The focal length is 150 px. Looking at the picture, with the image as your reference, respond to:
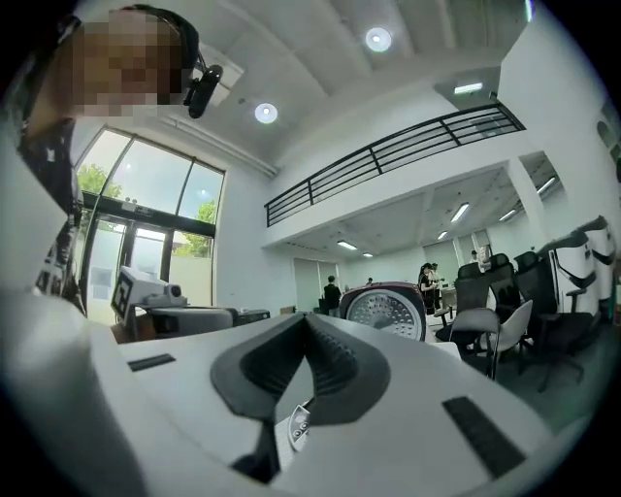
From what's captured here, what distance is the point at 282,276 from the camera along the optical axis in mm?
4278

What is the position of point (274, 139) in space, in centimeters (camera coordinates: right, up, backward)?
(-118.2, 351.5, -425.9)

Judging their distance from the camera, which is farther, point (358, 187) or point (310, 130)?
point (310, 130)

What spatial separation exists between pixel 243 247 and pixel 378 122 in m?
4.371

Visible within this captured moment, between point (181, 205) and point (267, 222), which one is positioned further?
point (267, 222)

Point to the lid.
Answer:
(388, 312)

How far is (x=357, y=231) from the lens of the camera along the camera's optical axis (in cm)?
396.1

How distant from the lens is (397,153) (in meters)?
2.239

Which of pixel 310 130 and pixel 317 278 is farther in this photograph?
pixel 317 278

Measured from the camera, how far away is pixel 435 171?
166.1 centimetres

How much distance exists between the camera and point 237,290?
307.5 centimetres

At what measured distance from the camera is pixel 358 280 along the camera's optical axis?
707.5 centimetres

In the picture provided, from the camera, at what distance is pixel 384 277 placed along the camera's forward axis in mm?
6404

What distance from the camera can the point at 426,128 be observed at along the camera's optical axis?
1.898m

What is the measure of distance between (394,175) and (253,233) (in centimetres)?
348.1

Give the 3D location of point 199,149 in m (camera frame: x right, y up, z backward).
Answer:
(-2.809, 2.398, -2.843)

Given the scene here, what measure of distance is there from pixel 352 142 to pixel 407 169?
1.605 metres

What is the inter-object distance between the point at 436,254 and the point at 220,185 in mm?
8596
